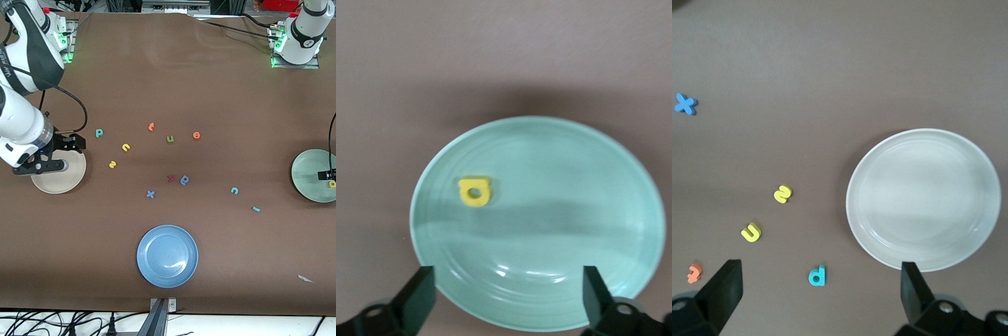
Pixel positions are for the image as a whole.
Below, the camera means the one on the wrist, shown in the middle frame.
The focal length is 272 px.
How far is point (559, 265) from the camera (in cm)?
24.1
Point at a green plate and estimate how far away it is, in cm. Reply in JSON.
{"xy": [581, 197], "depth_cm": 21.6}
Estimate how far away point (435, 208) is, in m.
0.220
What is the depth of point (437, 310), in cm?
28.6
